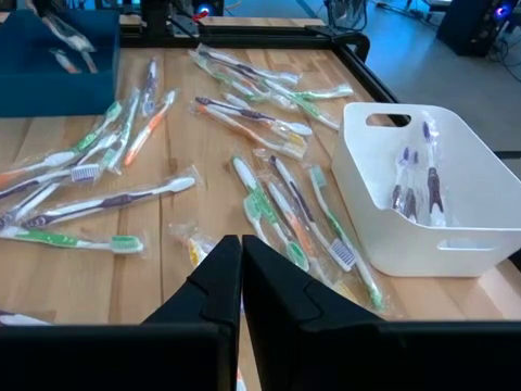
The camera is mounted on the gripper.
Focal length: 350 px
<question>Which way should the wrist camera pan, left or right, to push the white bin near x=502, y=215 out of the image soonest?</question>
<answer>left</answer>
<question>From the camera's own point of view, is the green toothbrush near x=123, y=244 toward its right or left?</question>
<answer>left</answer>
